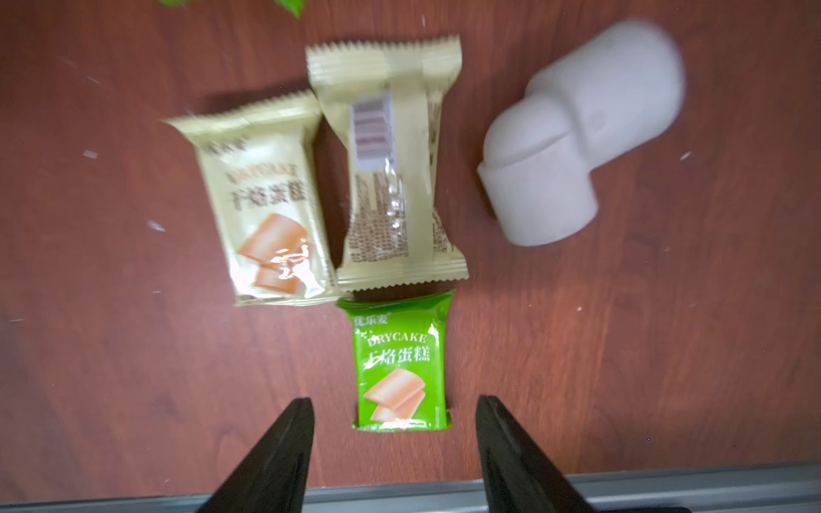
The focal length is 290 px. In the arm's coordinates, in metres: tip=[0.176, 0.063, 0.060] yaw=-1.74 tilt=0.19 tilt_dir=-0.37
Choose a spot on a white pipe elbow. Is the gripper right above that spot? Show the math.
White pipe elbow: pixel (582, 133)
Spot straight below the gripper: (399, 349)
Gap right in the image ~ 0.056 m
Gap up in the image ~ 0.084 m
Image right, in the arm's axes = (cos(yaw), sin(yaw)) = (cos(-1.74), sin(-1.74)) = (-0.168, -0.986)
Image up, in the arm's axes = (-sin(yaw), cos(yaw)) = (0.986, -0.168)
Move = gap right * image right + gap up * image up = 0.056 * (-0.168, -0.986) + 0.084 * (0.986, -0.168) = (0.073, -0.069) m
Target = tip + move = (0.176, 0.063) + (0.073, -0.069) = (0.249, -0.006) m
Distance to move = sqrt(0.073**2 + (-0.069)**2) = 0.100 m
Lined up (within 0.02 m)? 0.100 >= 0.02, so no
